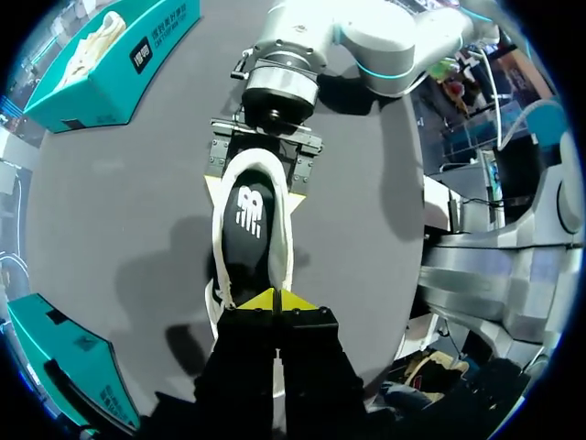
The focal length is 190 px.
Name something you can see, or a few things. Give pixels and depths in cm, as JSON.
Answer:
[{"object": "insole", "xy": [249, 234], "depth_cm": 22.4}]

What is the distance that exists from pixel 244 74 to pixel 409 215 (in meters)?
0.38

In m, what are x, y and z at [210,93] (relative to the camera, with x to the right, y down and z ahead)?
(-0.128, -0.211, 0.259)

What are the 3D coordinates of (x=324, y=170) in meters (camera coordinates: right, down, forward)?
(0.061, -0.079, 0.299)

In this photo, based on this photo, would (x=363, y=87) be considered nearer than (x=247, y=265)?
No

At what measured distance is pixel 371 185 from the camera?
1.050ft

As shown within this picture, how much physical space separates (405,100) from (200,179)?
1.730 feet

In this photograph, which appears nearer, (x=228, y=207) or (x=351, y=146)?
(x=228, y=207)

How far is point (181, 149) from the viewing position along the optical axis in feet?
0.81

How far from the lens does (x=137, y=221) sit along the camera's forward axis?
0.22m

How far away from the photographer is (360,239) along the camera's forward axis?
30.8cm

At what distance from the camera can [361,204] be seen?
1.023ft

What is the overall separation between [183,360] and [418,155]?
0.64 meters

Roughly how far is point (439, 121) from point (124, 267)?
283.6 cm

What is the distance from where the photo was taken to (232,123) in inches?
7.71

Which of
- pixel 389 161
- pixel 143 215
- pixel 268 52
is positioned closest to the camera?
pixel 268 52

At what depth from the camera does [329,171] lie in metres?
0.30

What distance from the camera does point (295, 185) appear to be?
226mm
